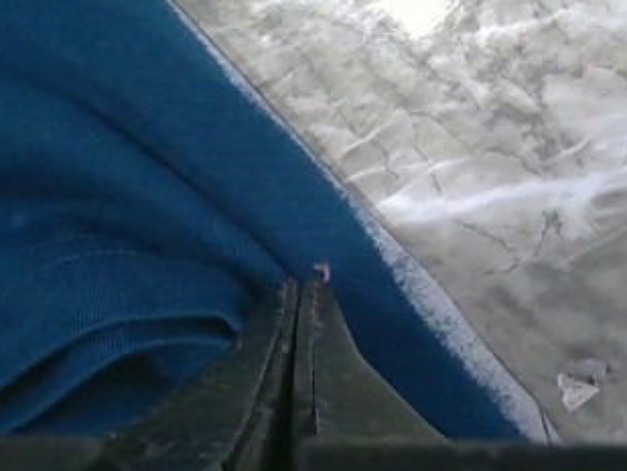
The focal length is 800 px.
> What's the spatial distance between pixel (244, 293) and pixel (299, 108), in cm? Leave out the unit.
4.0
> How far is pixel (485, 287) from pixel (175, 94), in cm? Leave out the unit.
7.5
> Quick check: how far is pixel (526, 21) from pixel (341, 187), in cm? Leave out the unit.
5.0
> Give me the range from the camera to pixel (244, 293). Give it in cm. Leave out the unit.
16.0
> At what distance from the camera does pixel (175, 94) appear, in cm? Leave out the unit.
16.3
